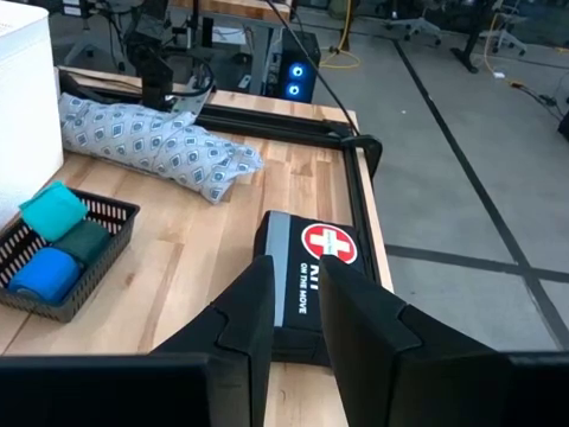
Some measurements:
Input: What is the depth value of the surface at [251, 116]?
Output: That's 76.3 cm.
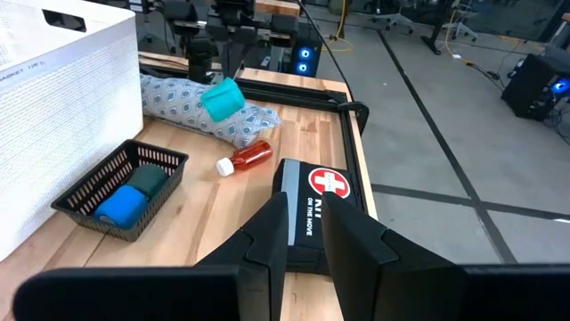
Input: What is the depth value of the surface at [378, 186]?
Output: That's 182.9 cm.
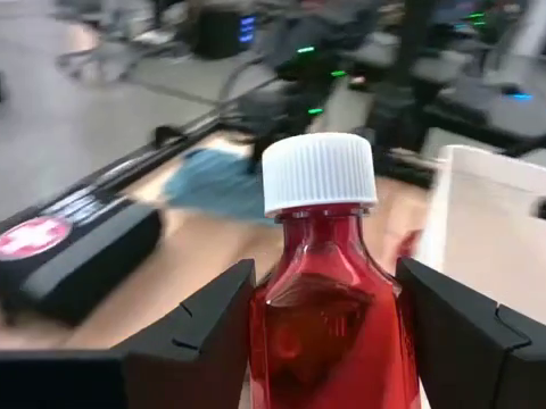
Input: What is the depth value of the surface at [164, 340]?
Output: That's 6.1 cm.
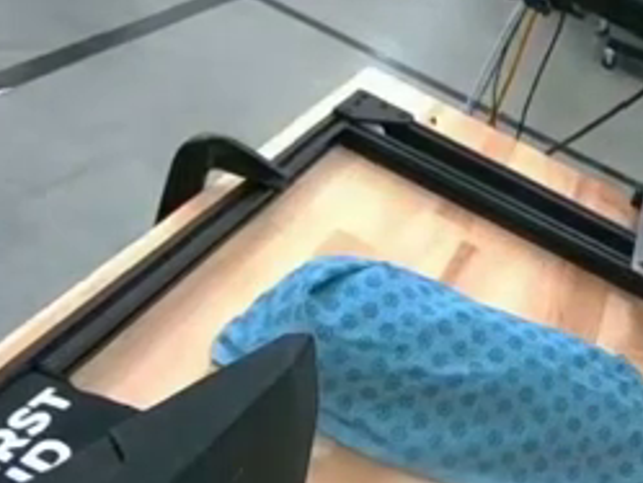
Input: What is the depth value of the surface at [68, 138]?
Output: That's 220.3 cm.
